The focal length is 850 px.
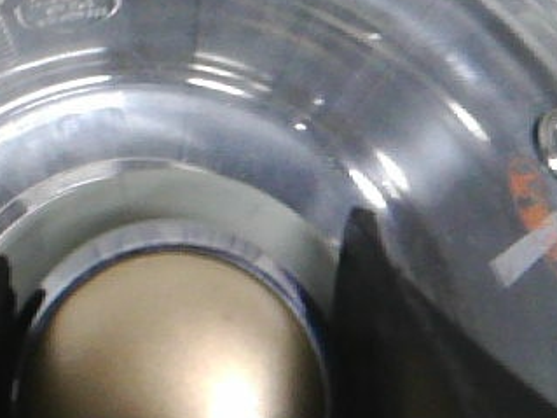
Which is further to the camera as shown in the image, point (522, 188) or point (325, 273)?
point (522, 188)

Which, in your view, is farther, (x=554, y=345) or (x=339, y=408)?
(x=554, y=345)

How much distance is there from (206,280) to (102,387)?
18mm

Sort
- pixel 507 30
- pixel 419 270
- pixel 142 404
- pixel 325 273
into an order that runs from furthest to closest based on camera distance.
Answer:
pixel 419 270
pixel 507 30
pixel 325 273
pixel 142 404

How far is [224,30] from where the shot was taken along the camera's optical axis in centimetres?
19.3

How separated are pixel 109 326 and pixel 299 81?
4.19 inches

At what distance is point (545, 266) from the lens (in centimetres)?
18.6

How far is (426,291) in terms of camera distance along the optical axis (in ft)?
0.657

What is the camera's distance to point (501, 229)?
0.626ft

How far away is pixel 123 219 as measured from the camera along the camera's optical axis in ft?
0.414

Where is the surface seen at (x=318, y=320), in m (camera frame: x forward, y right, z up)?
(0.117, 0.005, -0.015)

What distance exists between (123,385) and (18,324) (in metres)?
0.018

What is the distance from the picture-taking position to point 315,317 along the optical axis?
11.6 centimetres

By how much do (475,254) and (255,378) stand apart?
98mm

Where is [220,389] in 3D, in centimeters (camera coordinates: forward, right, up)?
(10.7, -0.7, -2.2)

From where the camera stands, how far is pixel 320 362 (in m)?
0.113

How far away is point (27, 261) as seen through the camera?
0.120 m

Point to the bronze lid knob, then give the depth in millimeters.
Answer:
(173, 413), 105 millimeters
